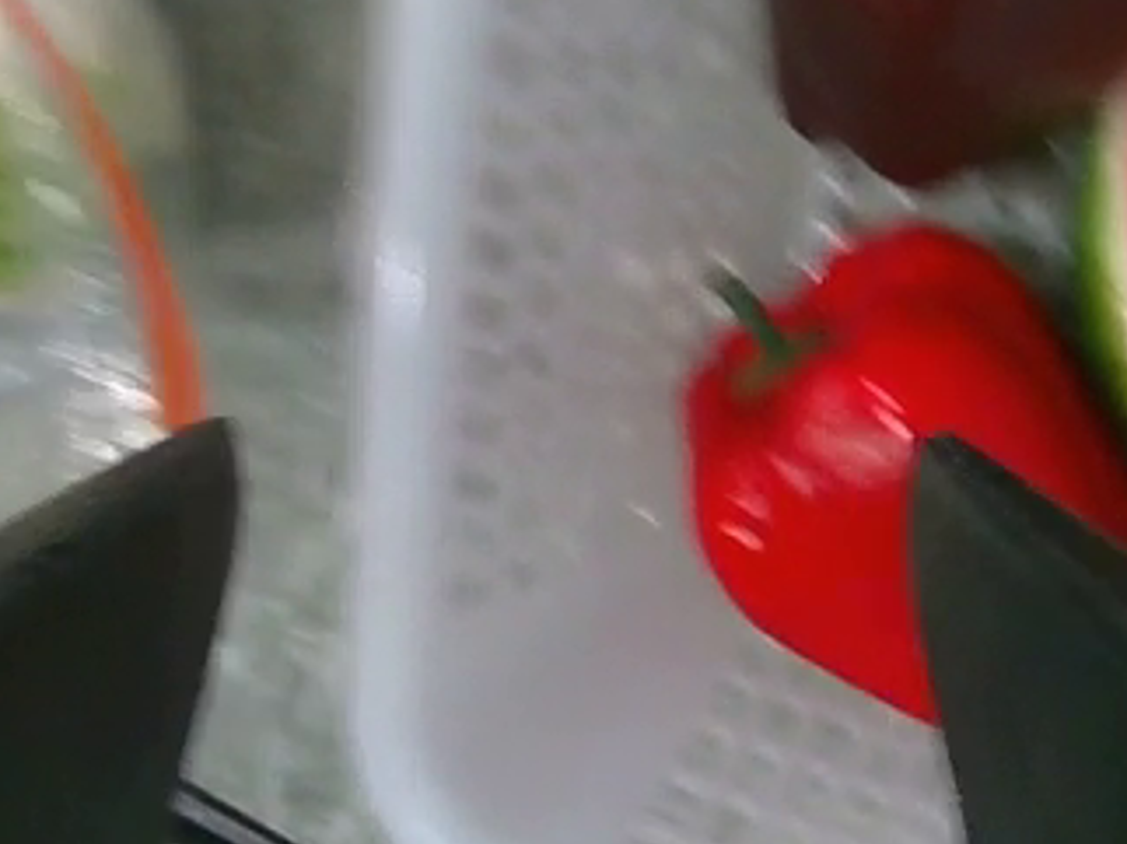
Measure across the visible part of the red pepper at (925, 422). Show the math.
Real size ~ 7.4 cm
Edges: (723, 580), (1051, 325)
Size in pixels = sqrt((1051 - 723)**2 + (580 - 325)**2) = 415 px
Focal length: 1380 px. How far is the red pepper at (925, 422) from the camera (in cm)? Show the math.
Depth = focal length * real size / size in pixels = 1380 * 7.4 / 415 = 24.6 cm
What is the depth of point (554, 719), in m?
0.256
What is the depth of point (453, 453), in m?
0.233
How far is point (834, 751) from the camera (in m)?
0.266
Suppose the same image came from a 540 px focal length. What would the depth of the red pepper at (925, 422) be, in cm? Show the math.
Depth = focal length * real size / size in pixels = 540 * 7.4 / 415 = 9.6 cm
